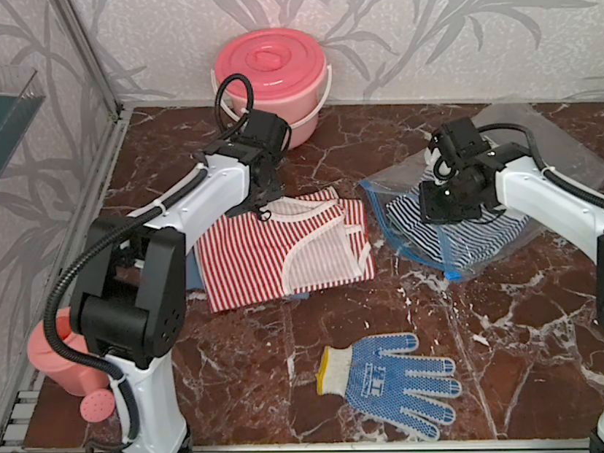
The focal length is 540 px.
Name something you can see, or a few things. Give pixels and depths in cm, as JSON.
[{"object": "blue dotted work glove", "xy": [378, 376], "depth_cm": 84.6}]
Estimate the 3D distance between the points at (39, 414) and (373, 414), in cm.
51.2
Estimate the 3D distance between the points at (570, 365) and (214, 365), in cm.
57.4
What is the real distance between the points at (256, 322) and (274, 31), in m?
0.587
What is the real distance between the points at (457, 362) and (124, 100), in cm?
92.2
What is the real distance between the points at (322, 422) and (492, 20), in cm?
81.9
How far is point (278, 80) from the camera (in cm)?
101.2
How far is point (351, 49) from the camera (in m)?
1.165
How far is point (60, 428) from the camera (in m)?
0.808
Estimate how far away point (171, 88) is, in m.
1.242
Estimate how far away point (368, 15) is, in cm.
109.9
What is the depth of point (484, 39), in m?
1.147
